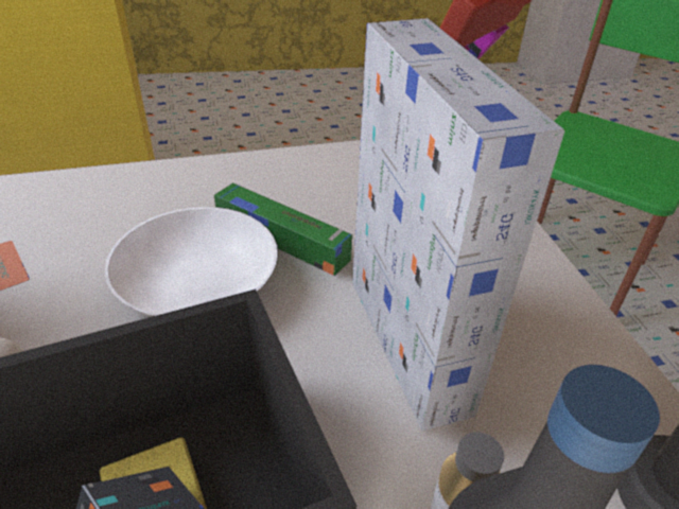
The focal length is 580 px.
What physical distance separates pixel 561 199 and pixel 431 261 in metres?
2.095

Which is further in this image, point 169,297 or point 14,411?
point 169,297

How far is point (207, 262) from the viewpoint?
67.8 cm

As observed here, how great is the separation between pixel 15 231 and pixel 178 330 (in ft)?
1.277

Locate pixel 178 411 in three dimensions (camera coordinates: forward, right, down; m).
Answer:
(0.520, -0.145, 0.142)

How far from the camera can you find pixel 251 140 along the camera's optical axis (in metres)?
2.638

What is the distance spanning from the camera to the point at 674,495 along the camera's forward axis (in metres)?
0.437

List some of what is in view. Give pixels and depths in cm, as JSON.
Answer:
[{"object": "bowl", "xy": [189, 259], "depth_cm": 68.1}, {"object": "box", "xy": [292, 228], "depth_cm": 67.1}, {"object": "bottle", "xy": [467, 467], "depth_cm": 37.1}]

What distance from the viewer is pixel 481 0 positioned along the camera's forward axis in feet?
1.782

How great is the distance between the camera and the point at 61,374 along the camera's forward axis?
437mm

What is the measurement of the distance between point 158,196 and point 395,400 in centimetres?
44.0

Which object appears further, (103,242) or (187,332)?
(103,242)

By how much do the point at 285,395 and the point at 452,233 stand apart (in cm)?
16.2

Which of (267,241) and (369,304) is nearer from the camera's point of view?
(369,304)

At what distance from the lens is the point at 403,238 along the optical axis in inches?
18.76

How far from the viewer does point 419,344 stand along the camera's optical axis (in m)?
0.483

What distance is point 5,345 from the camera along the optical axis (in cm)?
51.6

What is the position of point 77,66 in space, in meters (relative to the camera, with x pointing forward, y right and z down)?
(1.403, -0.636, -0.458)
